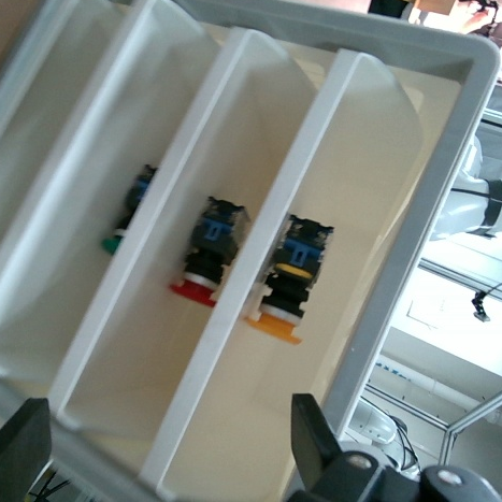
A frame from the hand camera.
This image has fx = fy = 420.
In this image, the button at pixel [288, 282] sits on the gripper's right.
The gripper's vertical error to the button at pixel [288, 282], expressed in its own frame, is 3.2 cm up.
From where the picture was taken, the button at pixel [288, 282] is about 26.6 cm away.
